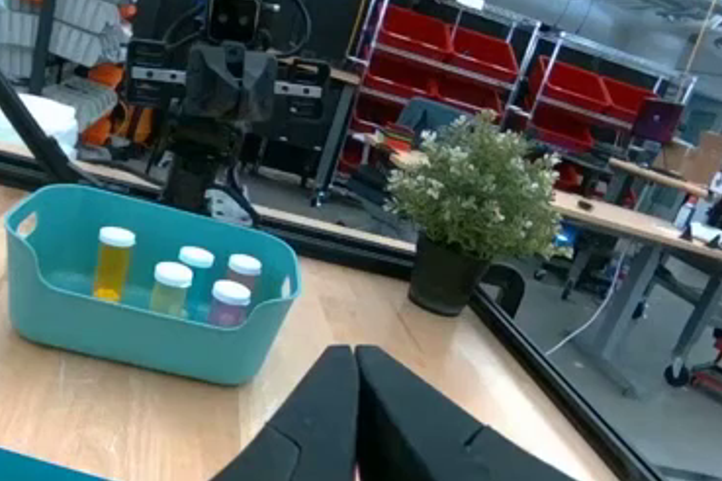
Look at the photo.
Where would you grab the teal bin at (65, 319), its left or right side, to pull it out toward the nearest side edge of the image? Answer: left
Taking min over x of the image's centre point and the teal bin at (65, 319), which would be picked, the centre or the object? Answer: the object
